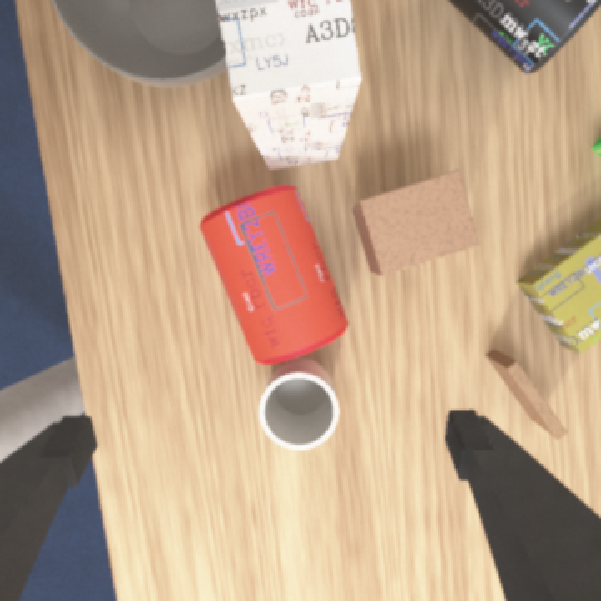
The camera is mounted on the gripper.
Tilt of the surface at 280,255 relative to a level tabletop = 17 deg
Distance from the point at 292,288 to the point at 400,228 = 8cm
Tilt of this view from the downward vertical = 5 deg
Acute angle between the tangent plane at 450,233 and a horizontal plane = 0 deg
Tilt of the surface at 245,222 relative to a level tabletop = 4 deg
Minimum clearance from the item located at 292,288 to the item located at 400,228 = 3cm
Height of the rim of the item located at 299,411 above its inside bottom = 6cm
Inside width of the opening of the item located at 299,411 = 5cm
